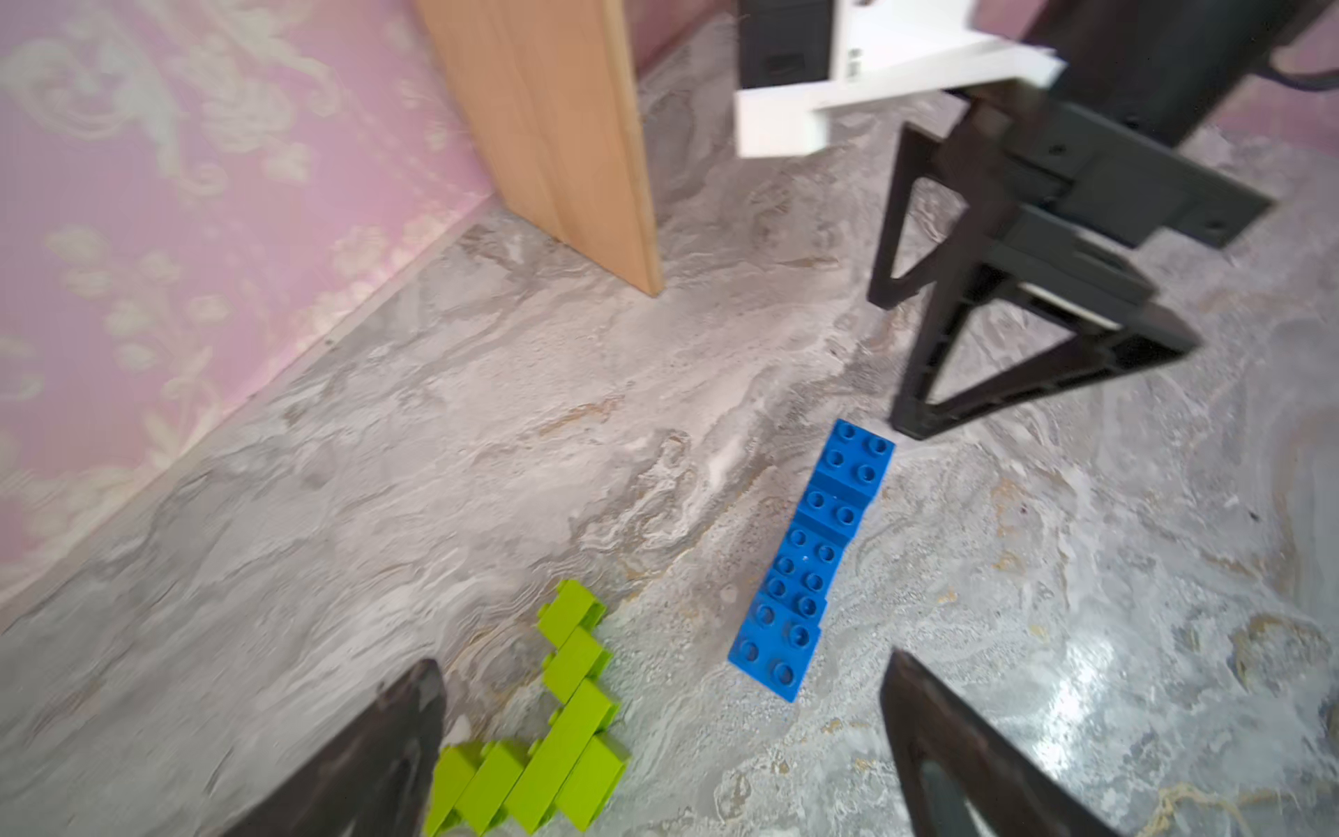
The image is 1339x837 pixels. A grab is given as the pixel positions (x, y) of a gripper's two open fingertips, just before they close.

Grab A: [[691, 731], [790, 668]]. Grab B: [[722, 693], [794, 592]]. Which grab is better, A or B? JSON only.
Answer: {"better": "B", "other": "finger_hits_object"}

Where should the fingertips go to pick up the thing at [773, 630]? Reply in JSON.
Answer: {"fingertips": [[721, 616], [823, 682]]}

